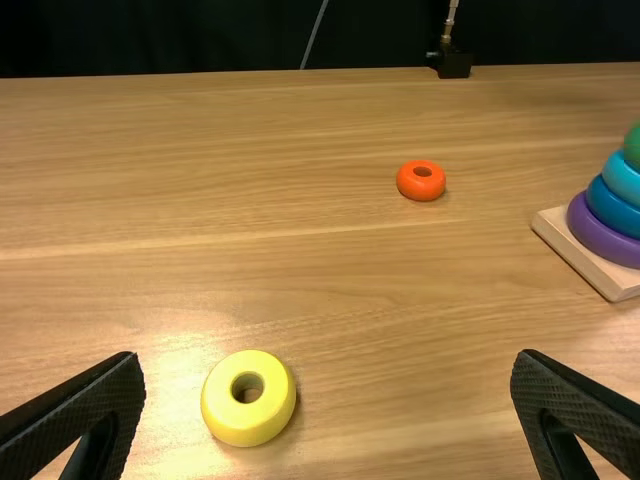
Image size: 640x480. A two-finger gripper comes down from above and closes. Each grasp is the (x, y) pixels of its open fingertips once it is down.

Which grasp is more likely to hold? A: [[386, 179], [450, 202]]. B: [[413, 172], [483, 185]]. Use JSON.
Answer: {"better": "A", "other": "finger_hits_object"}

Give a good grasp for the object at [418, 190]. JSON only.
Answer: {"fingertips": [[384, 179], [455, 193]]}

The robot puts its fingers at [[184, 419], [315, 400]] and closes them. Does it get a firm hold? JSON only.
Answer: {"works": true}

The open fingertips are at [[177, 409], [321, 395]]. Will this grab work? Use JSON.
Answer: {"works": true}

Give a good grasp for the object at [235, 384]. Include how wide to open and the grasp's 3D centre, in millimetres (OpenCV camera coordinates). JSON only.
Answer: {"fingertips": [[182, 427], [313, 383]], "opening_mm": 70, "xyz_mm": [-38, 88, 205]}

